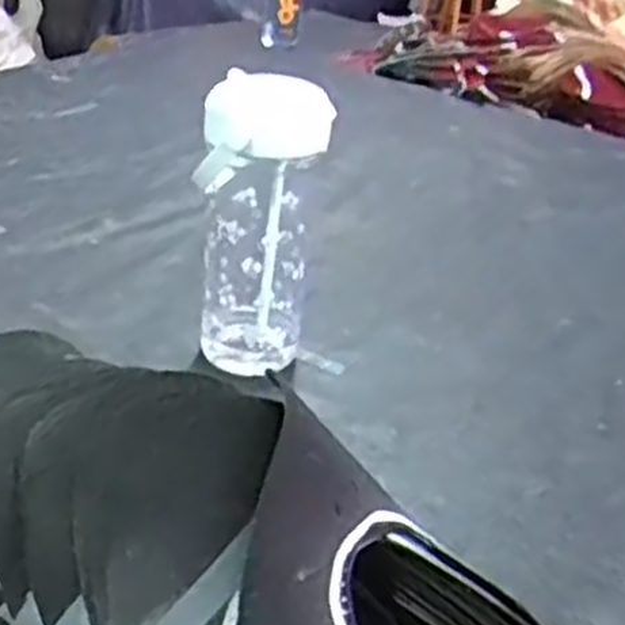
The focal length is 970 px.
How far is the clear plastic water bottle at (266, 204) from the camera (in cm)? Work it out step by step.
Opposite edges: (277, 73), (227, 373)
Real span: about 22.3 cm
Span in the image = sqrt((277 - 227)^2 + (373 - 73)^2) = 304 px
Depth = focal length * real span / span in the image = 970 * 22.3 / 304 = 71.2 cm
